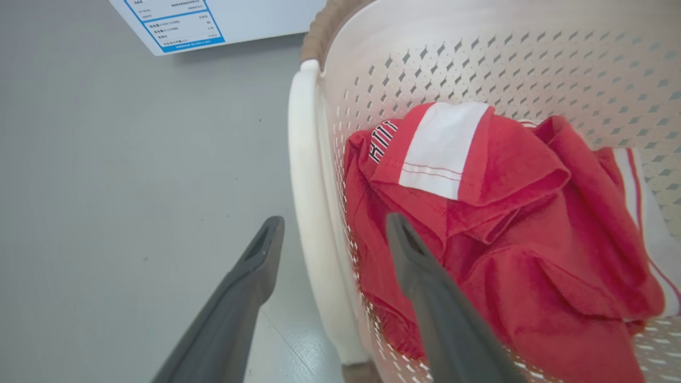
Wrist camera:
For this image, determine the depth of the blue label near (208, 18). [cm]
23.5cm.
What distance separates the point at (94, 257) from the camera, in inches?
8.6in.
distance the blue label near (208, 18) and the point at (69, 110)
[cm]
19.2cm.
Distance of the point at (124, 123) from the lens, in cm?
25.9cm.
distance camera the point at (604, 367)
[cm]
11.3cm.
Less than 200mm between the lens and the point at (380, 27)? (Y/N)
Y.
